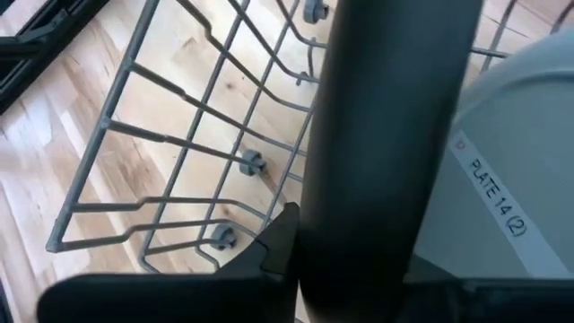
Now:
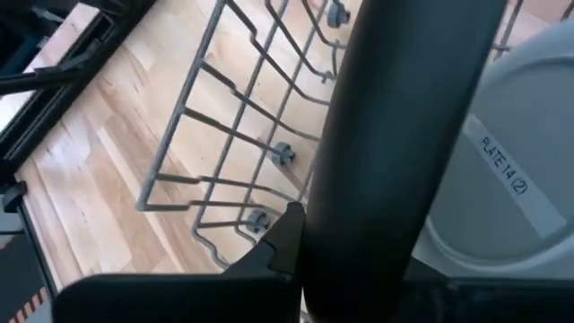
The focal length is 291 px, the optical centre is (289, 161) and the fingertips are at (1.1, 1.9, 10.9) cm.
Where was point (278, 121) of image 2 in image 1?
[245, 128]
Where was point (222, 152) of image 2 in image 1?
[176, 165]
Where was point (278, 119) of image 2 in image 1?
[245, 126]
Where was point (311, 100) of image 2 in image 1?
[285, 104]
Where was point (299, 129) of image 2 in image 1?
[270, 136]
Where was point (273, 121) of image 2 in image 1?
[238, 128]
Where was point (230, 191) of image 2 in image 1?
[187, 206]
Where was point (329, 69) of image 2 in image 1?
[305, 70]
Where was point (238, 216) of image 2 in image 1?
[198, 234]
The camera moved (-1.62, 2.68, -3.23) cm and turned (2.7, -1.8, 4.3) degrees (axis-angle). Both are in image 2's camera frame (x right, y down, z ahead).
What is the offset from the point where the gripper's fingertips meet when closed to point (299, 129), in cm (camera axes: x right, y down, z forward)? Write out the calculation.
Match in image 1: (270, 136)
Lens distortion: small
With the camera's turn undone = (270, 136) rotated by (-2.7, 1.8, -4.3) degrees = (278, 151)
Parallax in y = 151 − 129 = 22 px
Pixels from centre = 151 − 161 = -10 px
Depth = (focal length × move down − pixels from centre × move ahead) ÷ parallax = (291 × 2.68 − (-10) × (-3.23)) ÷ 22 = (779.88 − 32.3) ÷ 22 = 747.58 ÷ 22 = 34.0 cm
Right of the camera = (x − centre x) × depth ÷ focal length = (299 − 289) × 34.0 ÷ 291 = 1.2 cm
Down from the camera = (y − centre y) × depth ÷ focal length = (129 − 161) × 34.0 ÷ 291 = -3.7 cm
From the fingertips = (right, down, depth) − fingertips = (1.2, -3.7, 34.0) − (1.1, 1.9, 10.9) = (0.1, -5.6, 23.1) cm
Between the fingers? no
